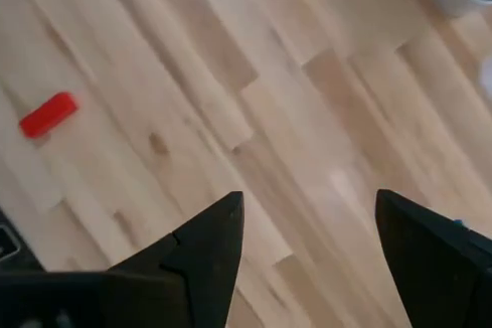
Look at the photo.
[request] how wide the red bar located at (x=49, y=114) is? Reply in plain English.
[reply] About 30 millimetres.
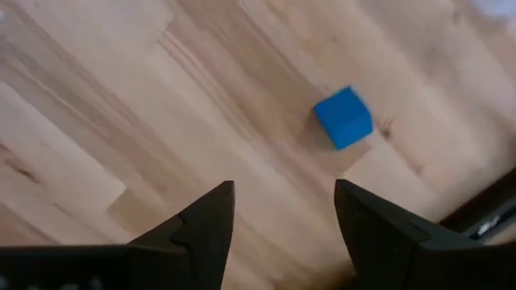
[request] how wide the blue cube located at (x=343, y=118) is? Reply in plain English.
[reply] About 32 millimetres.
